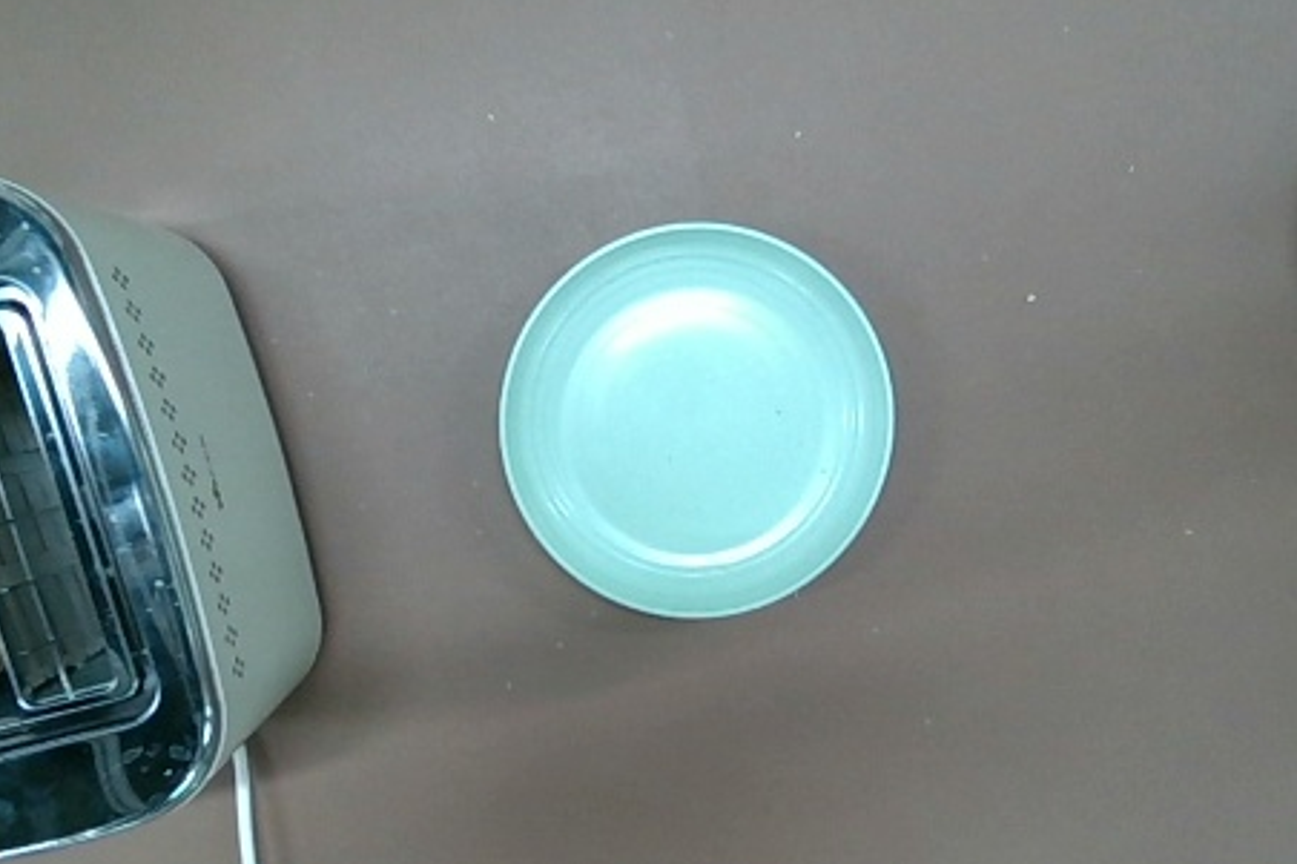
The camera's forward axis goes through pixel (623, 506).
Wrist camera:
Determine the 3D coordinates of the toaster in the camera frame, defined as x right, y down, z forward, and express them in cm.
-20.2, -5.1, 39.3
